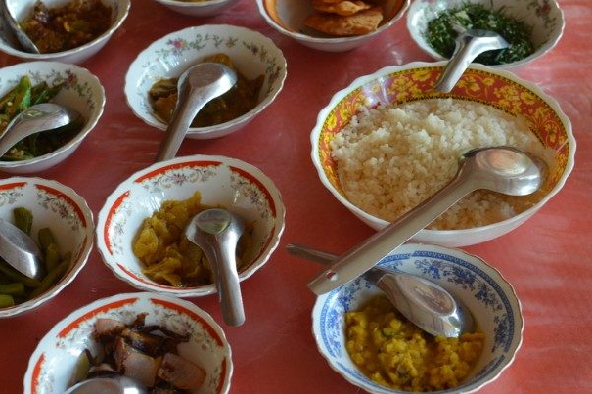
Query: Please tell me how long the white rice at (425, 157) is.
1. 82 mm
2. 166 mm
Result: 2.
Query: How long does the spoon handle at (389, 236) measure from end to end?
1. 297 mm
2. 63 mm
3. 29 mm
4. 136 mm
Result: 4.
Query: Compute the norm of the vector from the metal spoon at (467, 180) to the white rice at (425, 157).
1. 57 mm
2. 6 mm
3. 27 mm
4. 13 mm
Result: 1.
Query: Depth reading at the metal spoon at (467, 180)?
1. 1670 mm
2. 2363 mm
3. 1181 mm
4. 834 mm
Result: 4.
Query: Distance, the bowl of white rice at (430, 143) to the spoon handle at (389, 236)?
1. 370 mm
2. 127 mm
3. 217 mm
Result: 2.
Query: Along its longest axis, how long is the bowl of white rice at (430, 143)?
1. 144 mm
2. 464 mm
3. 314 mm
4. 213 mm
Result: 4.
